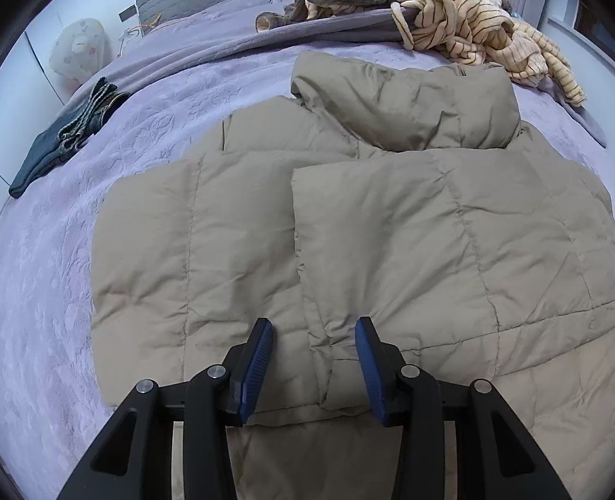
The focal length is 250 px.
Looking at this photo, what's the depth of the point at (470, 327)? 97 mm
Say the depth of the point at (307, 238). 125 mm
Compute the depth of the point at (458, 169) in camera coordinates. 132 mm
What depth would a depth sensor at the camera report for the point at (303, 66)? 181 mm
Give me the range from the camera to the point at (181, 185). 141 mm
Work out how far the point at (347, 312) is from the camera's viewpoint. 110 mm
At what distance from the camera does the point at (305, 276) appear? 119 mm
